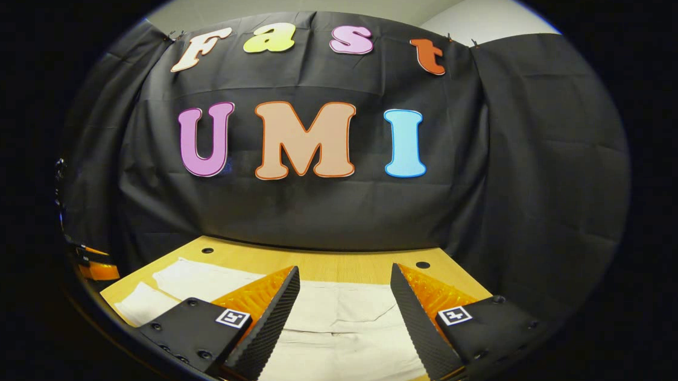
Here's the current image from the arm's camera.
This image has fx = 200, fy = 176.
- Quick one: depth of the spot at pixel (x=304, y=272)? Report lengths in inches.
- 21.8 inches
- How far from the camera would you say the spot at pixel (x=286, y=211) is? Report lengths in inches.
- 26.0 inches
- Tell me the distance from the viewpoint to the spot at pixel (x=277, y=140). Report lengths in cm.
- 58.7 centimetres
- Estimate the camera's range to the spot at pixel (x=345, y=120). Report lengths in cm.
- 61.6 centimetres
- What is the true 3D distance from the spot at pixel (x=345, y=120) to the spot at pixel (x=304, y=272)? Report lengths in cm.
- 58.3 centimetres
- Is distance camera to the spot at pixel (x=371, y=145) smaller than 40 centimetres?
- No
